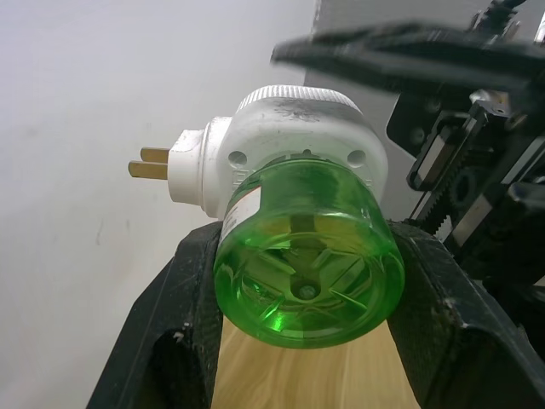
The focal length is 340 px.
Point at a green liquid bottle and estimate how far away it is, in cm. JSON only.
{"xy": [309, 274], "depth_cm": 7.2}
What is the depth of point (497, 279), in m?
0.104
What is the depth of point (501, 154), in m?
0.106
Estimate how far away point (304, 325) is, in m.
0.079
